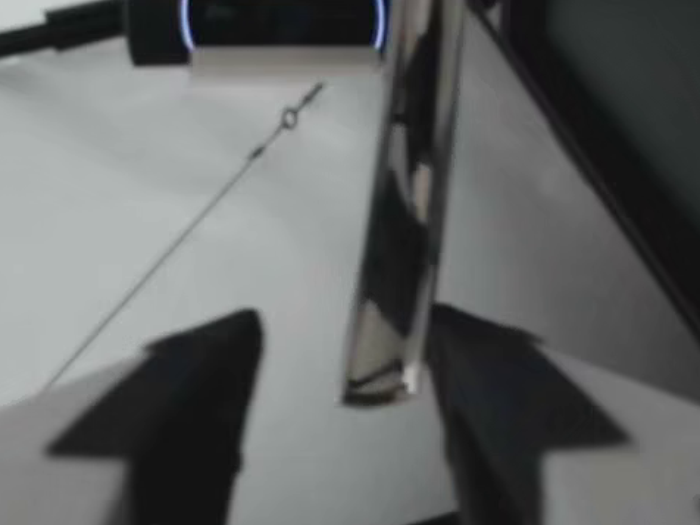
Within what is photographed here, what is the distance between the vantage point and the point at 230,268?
674mm

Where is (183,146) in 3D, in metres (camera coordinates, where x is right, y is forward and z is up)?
(-0.133, 0.749, 0.093)

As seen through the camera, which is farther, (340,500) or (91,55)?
(91,55)

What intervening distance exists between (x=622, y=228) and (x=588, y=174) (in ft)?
0.158

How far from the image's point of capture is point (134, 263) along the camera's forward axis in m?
0.675

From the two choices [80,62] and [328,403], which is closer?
[328,403]

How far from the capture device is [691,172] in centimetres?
56.4

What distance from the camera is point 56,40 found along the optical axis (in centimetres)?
81.0

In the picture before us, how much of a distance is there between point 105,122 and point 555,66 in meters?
0.357

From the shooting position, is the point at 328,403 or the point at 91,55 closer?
the point at 328,403

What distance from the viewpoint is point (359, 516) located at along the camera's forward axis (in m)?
0.553

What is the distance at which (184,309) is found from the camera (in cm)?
65.1

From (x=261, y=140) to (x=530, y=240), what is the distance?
0.761ft

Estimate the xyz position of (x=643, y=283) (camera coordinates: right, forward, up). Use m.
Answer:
(0.193, 0.619, -0.014)

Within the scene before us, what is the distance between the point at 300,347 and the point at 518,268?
0.166 meters

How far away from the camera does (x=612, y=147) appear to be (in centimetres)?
64.9

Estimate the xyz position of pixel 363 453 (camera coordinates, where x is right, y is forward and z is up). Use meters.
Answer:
(0.009, 0.580, -0.119)

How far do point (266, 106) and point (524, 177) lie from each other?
225 mm

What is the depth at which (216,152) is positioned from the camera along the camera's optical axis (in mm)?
747

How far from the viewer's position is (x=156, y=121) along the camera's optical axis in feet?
2.507

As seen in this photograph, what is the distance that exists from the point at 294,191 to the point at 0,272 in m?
0.222
